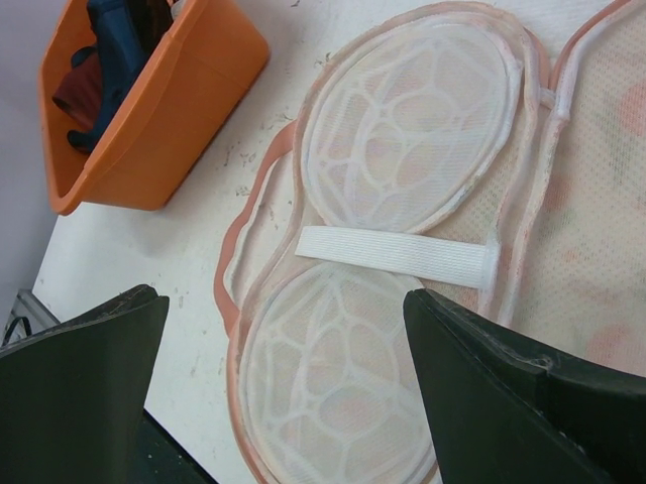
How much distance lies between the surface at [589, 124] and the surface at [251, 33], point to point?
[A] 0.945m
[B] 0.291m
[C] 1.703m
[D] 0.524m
[B] 0.291m
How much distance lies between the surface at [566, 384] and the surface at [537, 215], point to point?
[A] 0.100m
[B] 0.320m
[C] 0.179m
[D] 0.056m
[C] 0.179m
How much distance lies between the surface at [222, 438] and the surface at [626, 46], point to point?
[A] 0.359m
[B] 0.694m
[A] 0.359m
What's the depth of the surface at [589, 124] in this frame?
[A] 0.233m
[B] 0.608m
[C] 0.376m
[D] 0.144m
[A] 0.233m
